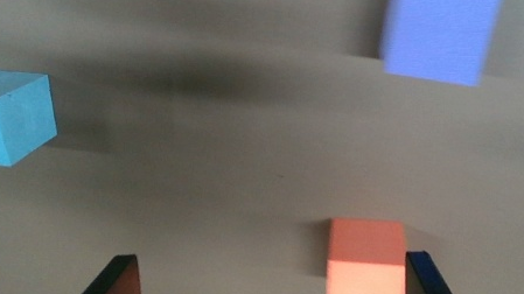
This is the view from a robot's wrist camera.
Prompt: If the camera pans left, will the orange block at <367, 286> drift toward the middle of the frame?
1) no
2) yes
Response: 1

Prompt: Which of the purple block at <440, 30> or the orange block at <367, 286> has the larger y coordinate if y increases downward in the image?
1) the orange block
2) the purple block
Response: 1

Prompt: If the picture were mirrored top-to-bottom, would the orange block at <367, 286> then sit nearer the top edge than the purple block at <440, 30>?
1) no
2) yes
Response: 2

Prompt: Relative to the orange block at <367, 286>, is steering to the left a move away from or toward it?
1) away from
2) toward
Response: 1

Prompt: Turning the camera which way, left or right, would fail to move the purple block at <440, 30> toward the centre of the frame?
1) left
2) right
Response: 1

